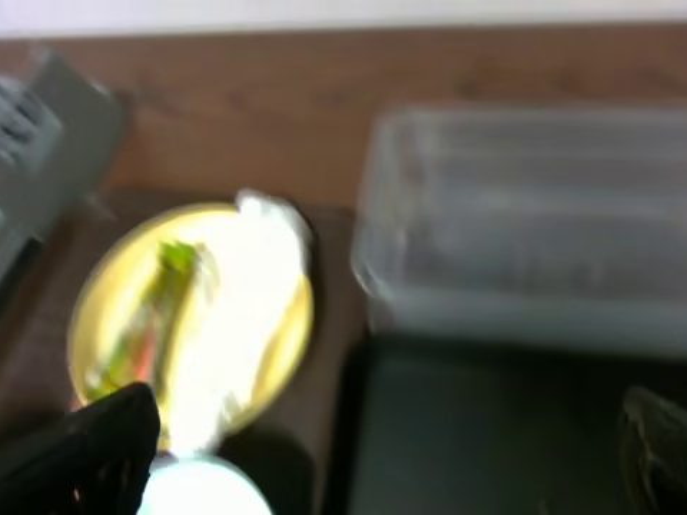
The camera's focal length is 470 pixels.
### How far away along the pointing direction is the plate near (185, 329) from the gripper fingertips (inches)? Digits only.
8.8

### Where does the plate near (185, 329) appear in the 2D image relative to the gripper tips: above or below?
above

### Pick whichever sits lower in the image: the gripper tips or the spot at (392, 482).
the spot at (392, 482)

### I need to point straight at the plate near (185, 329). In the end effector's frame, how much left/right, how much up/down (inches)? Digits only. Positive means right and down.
(-5.9, 5.0)

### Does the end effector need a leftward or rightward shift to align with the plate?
left

